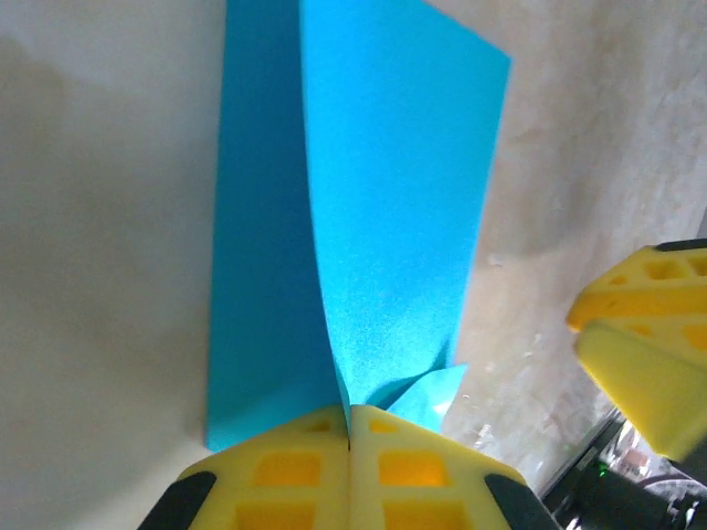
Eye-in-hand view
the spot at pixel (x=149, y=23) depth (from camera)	2.6 inches
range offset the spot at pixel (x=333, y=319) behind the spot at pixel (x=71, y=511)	1.1 inches
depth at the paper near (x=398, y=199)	4.5 inches
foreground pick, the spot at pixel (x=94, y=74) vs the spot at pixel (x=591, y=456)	The spot at pixel (x=94, y=74)
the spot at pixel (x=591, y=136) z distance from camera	7.9 inches
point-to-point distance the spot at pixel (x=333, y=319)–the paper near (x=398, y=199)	1.4 inches
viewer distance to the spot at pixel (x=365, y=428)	3.1 inches
